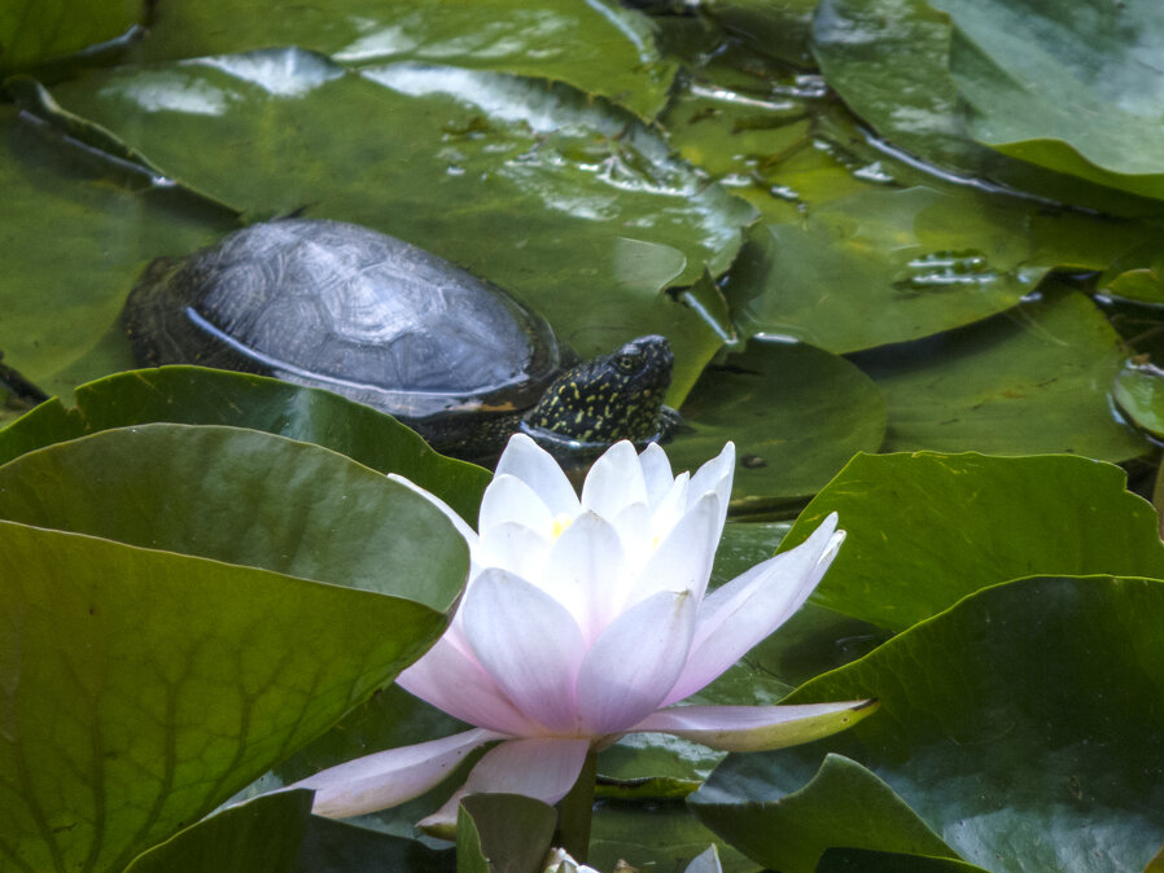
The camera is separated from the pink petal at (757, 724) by 37 cm.
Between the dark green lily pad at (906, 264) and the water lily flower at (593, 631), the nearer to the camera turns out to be the water lily flower.
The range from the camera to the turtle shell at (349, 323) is 69 cm.
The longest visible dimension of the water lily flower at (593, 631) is 11 cm.
